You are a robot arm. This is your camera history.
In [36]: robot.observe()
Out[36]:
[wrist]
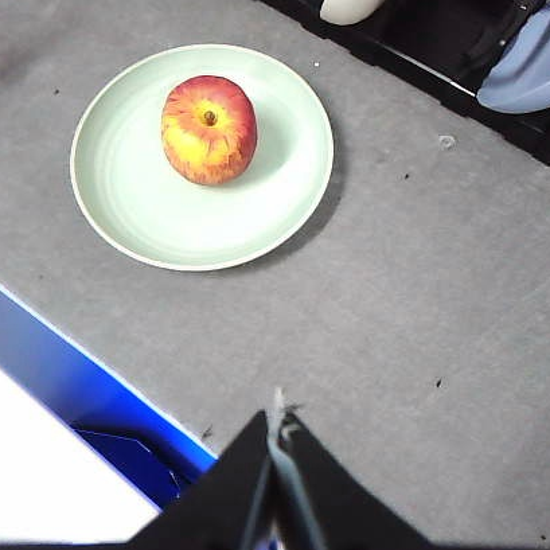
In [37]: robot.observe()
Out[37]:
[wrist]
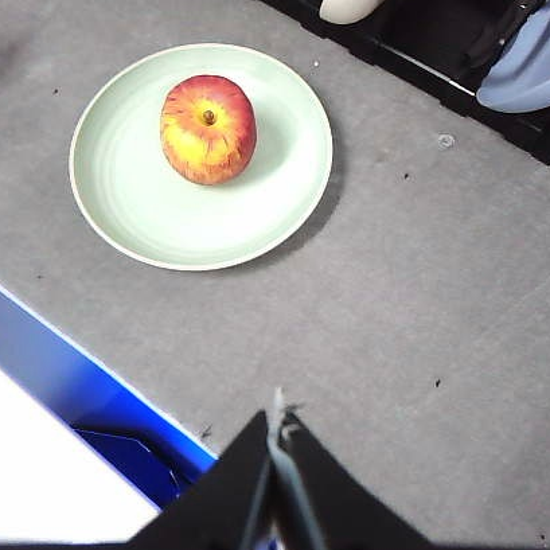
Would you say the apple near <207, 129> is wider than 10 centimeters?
no
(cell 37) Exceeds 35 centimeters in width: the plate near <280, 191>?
no
